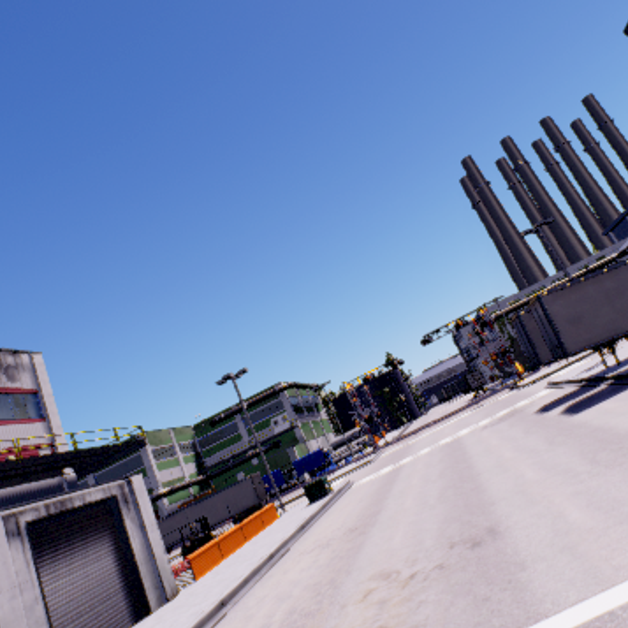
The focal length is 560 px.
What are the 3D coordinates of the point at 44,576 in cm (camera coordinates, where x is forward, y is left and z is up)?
(1886, 812, -779)

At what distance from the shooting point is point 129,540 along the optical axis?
2293 cm

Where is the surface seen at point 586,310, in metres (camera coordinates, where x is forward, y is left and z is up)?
(22.77, -11.28, 0.24)

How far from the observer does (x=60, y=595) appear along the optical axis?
1915 cm

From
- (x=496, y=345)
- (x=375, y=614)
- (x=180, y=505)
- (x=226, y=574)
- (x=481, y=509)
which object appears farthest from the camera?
(x=180, y=505)

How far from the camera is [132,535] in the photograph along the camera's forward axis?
2330cm

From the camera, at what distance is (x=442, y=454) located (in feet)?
97.9

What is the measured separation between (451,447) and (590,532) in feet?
75.6

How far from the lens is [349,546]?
57.7 ft

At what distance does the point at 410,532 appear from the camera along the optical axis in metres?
15.2

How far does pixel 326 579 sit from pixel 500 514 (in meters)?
4.87

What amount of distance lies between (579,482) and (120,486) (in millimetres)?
18144

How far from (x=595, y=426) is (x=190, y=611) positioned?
13.3 metres

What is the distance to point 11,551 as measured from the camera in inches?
693

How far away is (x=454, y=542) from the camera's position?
472 inches

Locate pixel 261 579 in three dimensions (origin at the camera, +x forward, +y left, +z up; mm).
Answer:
(19692, 1622, -8426)

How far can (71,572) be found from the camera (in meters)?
20.0

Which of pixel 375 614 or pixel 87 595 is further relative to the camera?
pixel 87 595

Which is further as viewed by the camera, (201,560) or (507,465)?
(201,560)

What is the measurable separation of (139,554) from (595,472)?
1780 cm

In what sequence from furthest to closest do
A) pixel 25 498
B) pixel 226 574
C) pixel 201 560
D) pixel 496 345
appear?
1. pixel 496 345
2. pixel 25 498
3. pixel 201 560
4. pixel 226 574

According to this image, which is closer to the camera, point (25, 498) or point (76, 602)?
point (76, 602)

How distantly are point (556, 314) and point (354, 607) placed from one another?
16041mm
